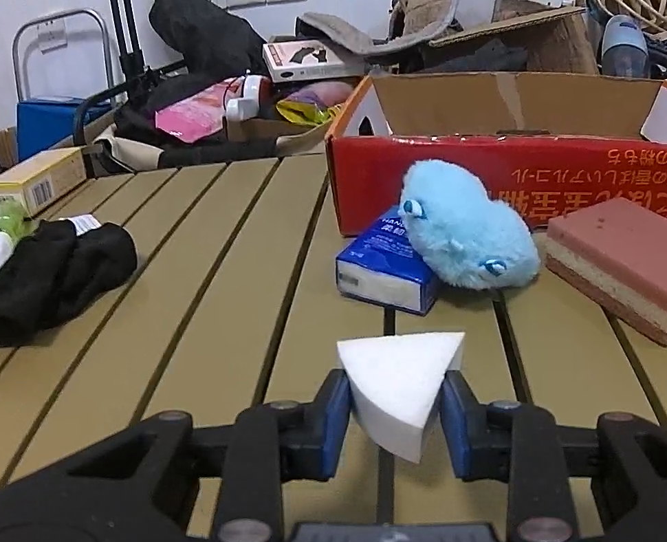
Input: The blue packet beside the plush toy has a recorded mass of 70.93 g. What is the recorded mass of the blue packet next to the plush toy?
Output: 70.93 g
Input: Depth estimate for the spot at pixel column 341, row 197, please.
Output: ~343 mm
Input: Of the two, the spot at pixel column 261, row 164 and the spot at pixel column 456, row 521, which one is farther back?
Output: The spot at pixel column 261, row 164
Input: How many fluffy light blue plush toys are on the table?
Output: One
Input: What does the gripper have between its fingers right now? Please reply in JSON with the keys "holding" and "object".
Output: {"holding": true, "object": "white wedge-shaped block"}
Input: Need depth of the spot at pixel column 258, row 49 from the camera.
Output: ~888 mm
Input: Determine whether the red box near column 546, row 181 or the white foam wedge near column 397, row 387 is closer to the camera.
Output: The white foam wedge
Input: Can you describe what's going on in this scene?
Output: A gripper is working over a tan slatted table that has a few everyday objects on it, including a fluffy blue toy, a blue packet, a pinkish block and some dark fabric. A red cardboard box with Japanese writing sits toward the back. Behind the table is a cluttered pile of bags, boxes and other household things against a pale wall.
